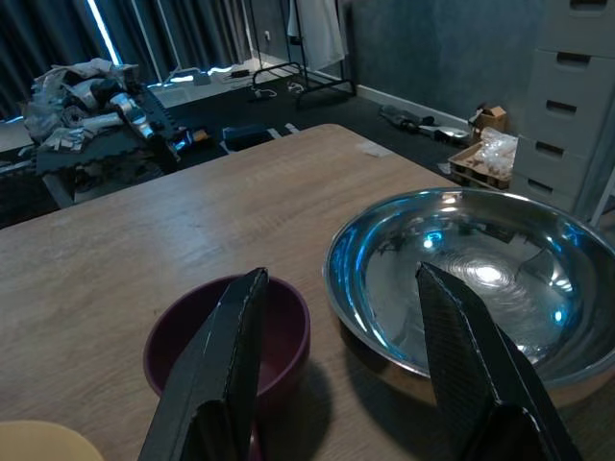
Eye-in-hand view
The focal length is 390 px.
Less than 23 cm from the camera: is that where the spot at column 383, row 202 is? No.
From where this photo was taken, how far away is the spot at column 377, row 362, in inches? About 9.0 in.
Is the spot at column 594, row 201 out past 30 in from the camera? Yes.
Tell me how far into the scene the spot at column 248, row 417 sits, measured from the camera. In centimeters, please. About 8.0 cm.
